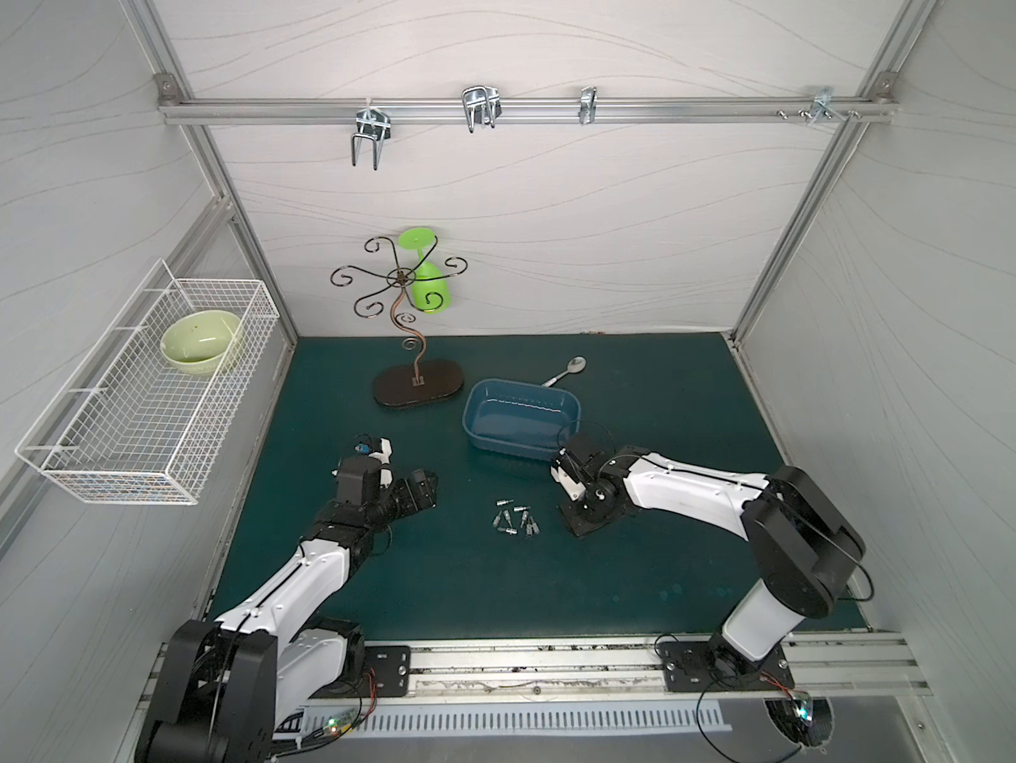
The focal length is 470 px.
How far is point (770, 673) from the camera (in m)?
0.745
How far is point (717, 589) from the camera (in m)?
0.833
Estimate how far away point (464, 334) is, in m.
1.224
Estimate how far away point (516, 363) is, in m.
1.165
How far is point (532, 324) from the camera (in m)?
1.233
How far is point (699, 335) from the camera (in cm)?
125.6
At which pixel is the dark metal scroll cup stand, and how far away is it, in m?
(400, 389), 1.093 m
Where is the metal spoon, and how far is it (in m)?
(577, 364), 1.163 m
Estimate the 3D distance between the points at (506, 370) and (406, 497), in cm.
46.2
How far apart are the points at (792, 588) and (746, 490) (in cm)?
10.1
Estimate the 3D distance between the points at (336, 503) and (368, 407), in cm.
44.9
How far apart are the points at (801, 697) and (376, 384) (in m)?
0.982
